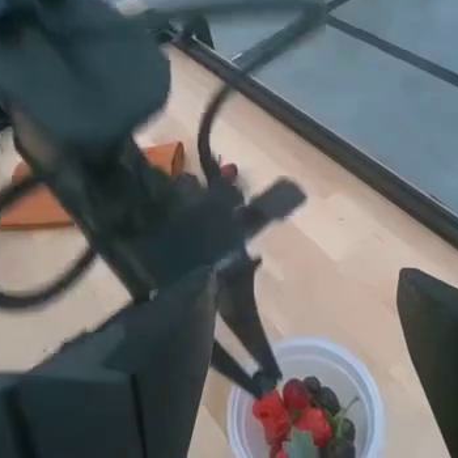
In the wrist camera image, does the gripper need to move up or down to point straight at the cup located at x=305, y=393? down
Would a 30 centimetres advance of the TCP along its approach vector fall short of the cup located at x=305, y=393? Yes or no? no
